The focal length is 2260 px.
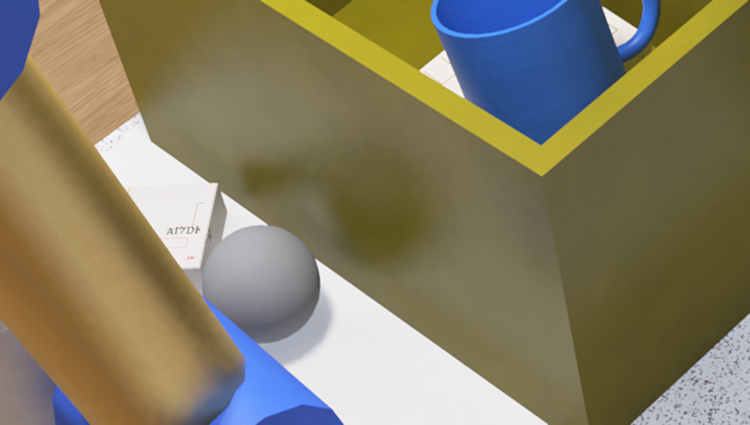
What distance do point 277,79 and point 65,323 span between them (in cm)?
26.0

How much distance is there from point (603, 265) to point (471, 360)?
0.154 metres

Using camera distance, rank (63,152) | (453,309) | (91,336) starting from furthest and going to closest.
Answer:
(453,309)
(91,336)
(63,152)

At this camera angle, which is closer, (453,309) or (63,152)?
(63,152)

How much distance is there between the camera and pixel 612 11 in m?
1.397

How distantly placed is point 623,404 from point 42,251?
0.372 meters

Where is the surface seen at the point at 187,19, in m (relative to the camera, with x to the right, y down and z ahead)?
(-0.102, -0.105, 1.240)

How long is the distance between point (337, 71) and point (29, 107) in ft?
0.845

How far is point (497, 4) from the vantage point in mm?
1277

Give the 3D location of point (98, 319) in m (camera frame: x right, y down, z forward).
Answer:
(-0.120, 0.046, 0.987)

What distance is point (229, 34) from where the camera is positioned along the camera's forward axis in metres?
1.209

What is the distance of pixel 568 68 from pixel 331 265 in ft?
0.640

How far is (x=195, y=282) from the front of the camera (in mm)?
1310

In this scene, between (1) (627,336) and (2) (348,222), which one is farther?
(2) (348,222)

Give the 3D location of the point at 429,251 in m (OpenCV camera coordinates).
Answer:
(0.029, 0.020, 1.187)

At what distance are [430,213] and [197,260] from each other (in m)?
0.198

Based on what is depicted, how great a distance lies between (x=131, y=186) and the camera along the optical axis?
1.391m

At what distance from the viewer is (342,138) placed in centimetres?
118.0

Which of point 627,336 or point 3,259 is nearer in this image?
point 3,259

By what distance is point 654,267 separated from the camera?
114.3cm

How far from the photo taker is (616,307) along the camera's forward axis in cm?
113.5

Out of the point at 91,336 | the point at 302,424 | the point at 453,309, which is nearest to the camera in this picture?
the point at 91,336

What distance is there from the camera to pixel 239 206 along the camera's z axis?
1.363 m
